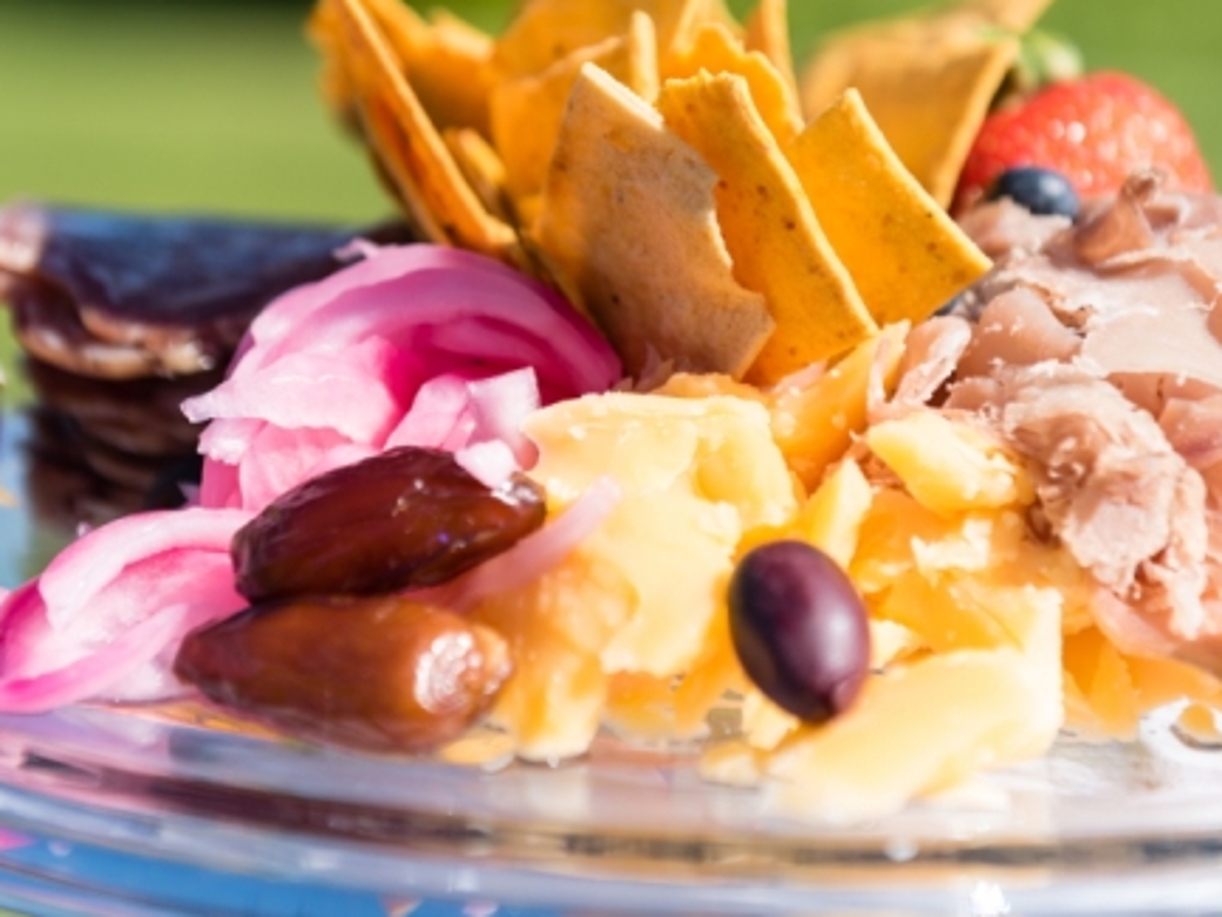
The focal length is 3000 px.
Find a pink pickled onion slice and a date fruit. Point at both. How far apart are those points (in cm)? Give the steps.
Pink pickled onion slice: pixel (393, 371), depth ≈ 39.0 cm
Date fruit: pixel (351, 670), depth ≈ 32.7 cm
Difference across the image ≈ 3.0 cm
Depth difference = 39.0 − 32.7 = 6.3 cm
Straight-line distance = √(difference across the image² + depth difference²) = √(3.0² + 6.3²) = 7.0 cm
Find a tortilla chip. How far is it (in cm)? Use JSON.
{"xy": [644, 238], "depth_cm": 38.3}
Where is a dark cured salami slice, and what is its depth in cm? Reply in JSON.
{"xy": [136, 283], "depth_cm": 44.3}
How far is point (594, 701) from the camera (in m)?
0.330
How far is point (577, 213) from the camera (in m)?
0.390
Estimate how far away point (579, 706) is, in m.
0.329
